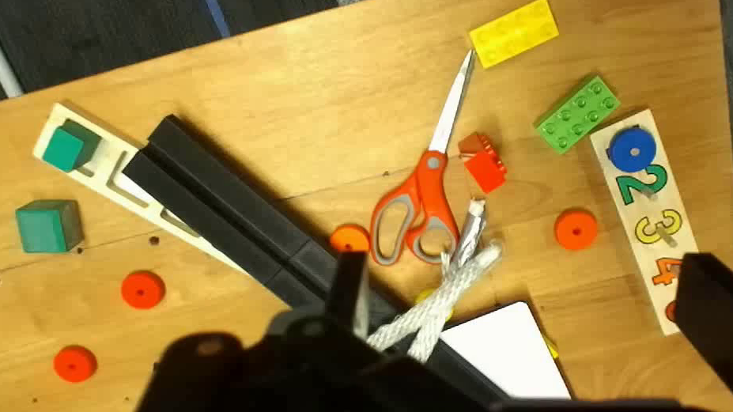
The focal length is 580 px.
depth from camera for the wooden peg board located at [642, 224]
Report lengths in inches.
19.4
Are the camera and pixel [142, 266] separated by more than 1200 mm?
No
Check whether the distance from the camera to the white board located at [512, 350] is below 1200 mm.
Yes
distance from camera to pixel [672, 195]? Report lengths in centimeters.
48.3
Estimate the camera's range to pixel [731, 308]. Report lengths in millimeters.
126
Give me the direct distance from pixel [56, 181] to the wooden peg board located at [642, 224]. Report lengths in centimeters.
51.9
